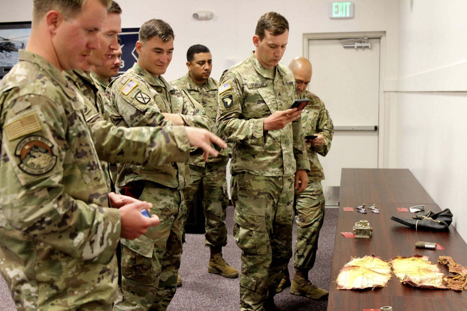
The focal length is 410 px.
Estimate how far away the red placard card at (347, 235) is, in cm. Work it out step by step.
Edge pixels: (341, 234), (354, 234)
Actual size ≈ 6.1 cm
Size in pixels = 354 − 341 = 13 px
Depth = focal length × actual size ÷ size in pixels = 410 × 6.1 ÷ 13 = 192.4 cm
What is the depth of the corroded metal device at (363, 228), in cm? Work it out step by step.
Edge pixels: (352, 229), (372, 229)
Actual size ≈ 8.9 cm
Size in pixels = 372 − 352 = 20 px
Depth = focal length × actual size ÷ size in pixels = 410 × 8.9 ÷ 20 = 182.4 cm
